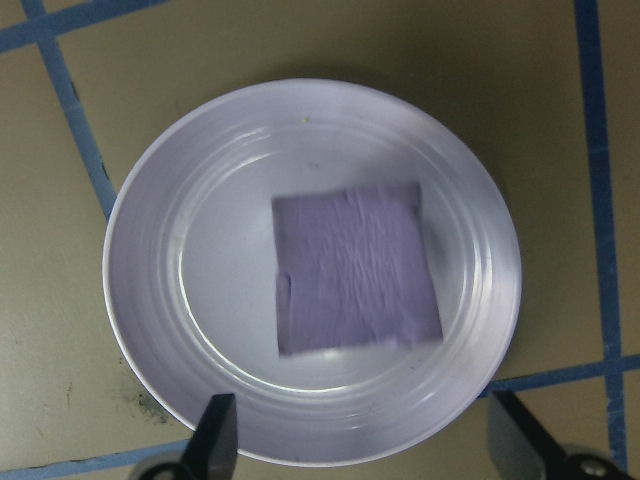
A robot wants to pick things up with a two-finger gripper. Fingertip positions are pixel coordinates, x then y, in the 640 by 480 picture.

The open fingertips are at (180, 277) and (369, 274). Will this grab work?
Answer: No

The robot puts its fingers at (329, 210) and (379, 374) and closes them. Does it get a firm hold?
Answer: No

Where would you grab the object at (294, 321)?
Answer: [[259, 253], [453, 249]]

